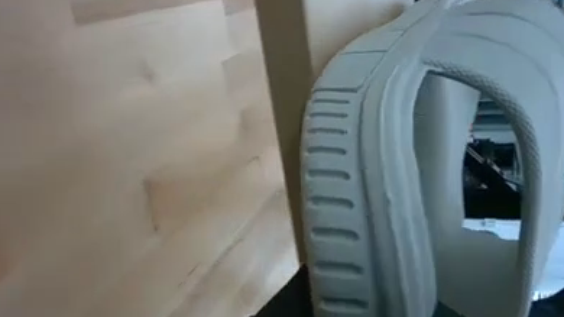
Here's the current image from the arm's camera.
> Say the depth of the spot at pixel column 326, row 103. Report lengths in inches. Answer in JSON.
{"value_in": 3.5}
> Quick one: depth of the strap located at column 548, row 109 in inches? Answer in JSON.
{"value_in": 4.0}
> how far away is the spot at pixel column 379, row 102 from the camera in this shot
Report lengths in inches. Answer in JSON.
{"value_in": 3.4}
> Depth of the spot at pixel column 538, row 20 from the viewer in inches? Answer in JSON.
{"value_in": 4.6}
